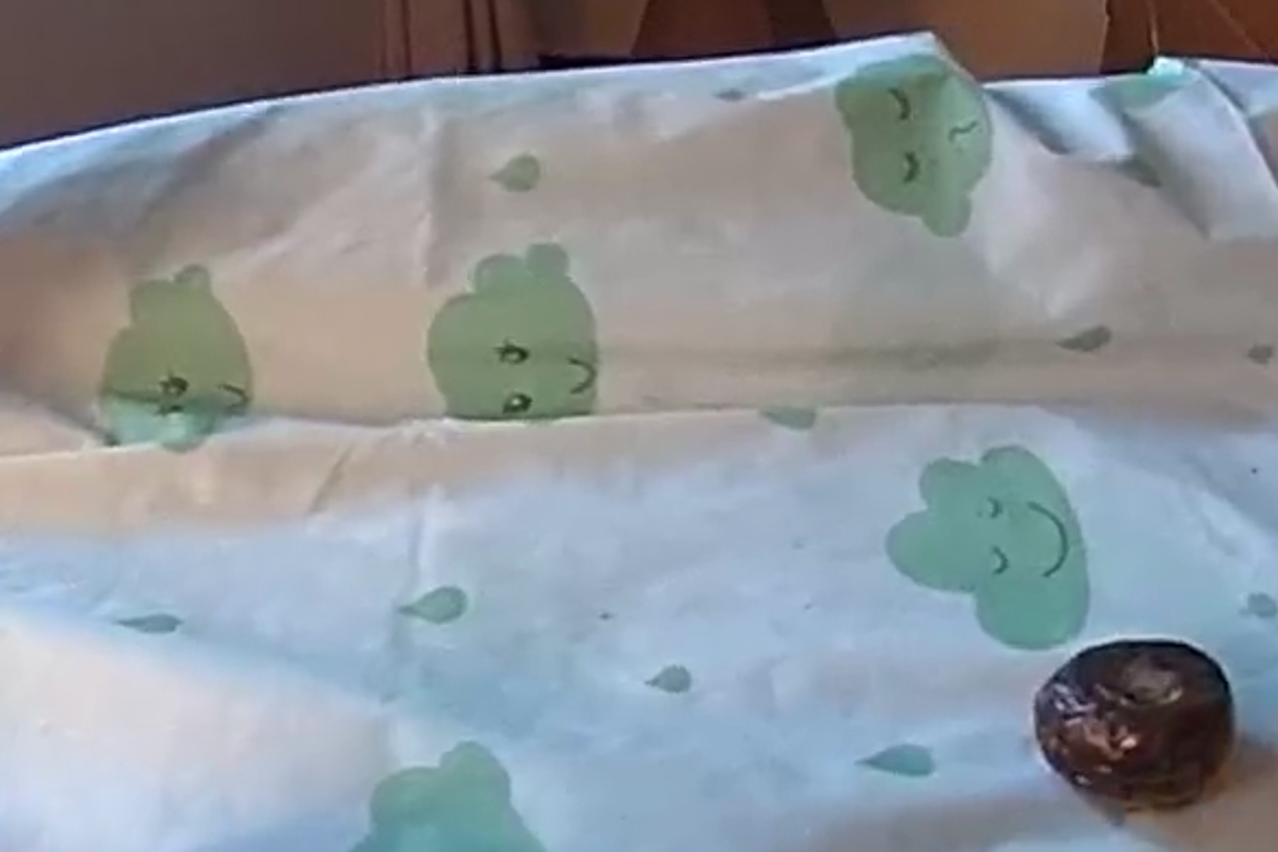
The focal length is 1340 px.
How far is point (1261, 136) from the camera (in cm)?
37.2
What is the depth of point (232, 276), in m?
0.328
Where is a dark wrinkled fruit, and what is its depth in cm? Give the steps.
Position in the image: (1134, 719)
Opposite edges: (1034, 726), (1233, 726)
Apparent size = 1233 - 1034 = 199 px
Physical size ~ 3.6 cm
Depth = focal length * physical size / apparent size = 1340 * 3.6 / 199 = 24.2 cm
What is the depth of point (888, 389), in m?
0.341
